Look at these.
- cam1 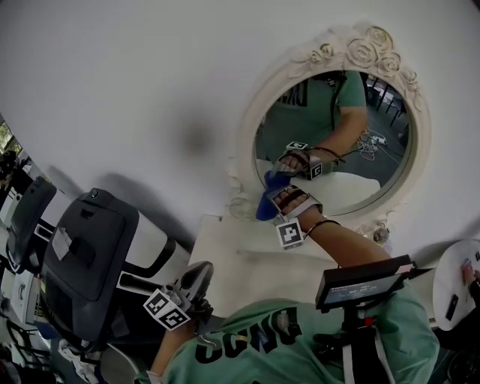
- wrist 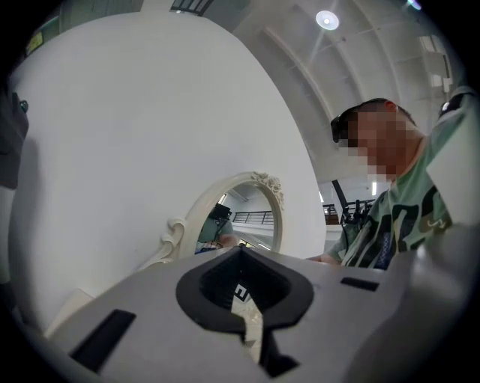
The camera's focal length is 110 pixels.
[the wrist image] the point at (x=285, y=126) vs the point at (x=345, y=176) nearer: The point at (x=285, y=126)
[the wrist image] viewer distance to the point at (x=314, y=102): 128in
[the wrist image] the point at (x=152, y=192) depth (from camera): 12in
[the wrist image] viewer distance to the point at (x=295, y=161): 40in
